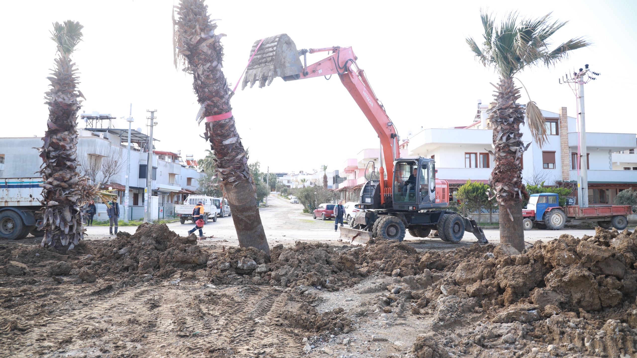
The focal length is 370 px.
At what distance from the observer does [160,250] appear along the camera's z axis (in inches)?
304

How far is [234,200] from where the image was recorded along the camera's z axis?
24.3 feet

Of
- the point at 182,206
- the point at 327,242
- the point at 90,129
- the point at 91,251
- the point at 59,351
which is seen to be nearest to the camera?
the point at 59,351

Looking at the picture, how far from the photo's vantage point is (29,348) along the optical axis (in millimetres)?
3834

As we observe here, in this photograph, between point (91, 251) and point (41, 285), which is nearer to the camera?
point (41, 285)

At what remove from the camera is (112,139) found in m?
42.3

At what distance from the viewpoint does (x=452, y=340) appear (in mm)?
4211

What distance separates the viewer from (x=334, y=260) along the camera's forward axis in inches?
287

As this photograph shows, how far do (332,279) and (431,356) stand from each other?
9.83 feet

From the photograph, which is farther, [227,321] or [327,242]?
[327,242]

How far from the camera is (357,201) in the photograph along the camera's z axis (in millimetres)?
38500

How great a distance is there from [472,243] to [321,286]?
10279 millimetres

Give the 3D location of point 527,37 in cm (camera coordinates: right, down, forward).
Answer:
(516, -348, 905)

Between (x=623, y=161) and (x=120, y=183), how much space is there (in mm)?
58035

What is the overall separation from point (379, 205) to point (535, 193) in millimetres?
19038

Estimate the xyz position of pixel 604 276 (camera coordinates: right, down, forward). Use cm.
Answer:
(341, 116, 439)

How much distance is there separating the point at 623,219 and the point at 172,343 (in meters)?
26.4

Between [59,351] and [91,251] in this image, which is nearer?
[59,351]

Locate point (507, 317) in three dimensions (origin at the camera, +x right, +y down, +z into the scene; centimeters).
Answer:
(228, 167, 443)

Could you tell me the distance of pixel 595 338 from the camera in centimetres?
378

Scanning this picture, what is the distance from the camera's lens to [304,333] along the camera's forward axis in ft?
14.6

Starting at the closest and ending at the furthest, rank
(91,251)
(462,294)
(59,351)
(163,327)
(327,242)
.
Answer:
(59,351)
(163,327)
(462,294)
(91,251)
(327,242)

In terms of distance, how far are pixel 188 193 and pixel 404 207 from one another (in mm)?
50858
